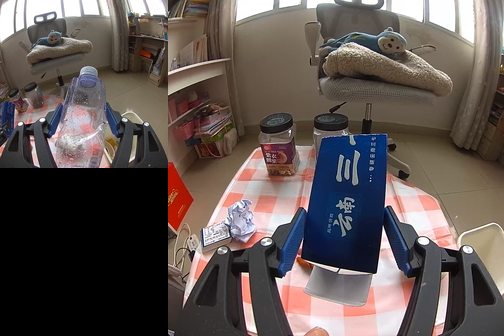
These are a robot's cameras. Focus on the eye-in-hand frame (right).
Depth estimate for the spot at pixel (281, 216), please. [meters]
0.348 meters
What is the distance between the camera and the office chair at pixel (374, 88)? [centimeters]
44.8 centimeters
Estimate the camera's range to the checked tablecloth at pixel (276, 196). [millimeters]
398 millimeters
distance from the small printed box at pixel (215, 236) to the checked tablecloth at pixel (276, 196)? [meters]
0.198 meters
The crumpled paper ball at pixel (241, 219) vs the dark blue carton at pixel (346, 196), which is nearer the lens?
The dark blue carton
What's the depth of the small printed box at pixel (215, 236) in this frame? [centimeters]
26.1 centimeters
